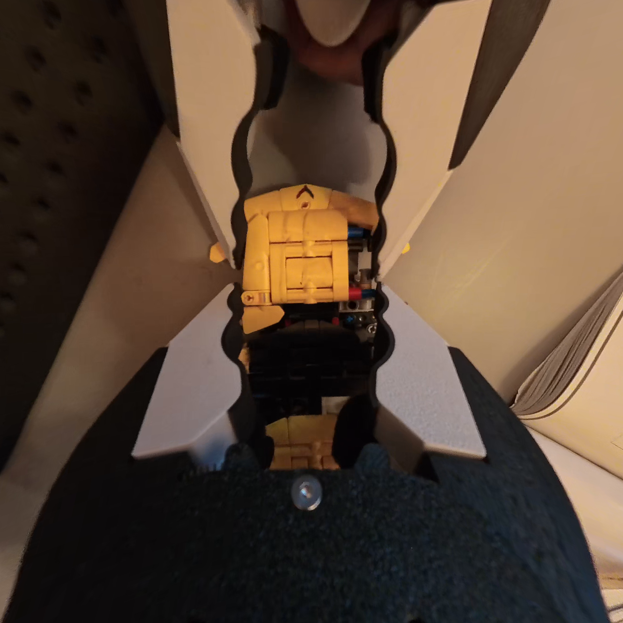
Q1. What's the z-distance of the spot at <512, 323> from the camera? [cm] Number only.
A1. 18.0

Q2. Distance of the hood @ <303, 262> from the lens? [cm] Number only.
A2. 13.0

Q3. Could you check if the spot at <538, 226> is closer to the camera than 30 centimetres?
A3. Yes.

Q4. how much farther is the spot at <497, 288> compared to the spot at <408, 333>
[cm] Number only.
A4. 7.8

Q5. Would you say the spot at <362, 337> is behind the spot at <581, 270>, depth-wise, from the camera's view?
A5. No.

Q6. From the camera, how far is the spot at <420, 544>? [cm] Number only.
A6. 4.3

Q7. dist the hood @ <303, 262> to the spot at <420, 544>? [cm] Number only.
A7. 10.9

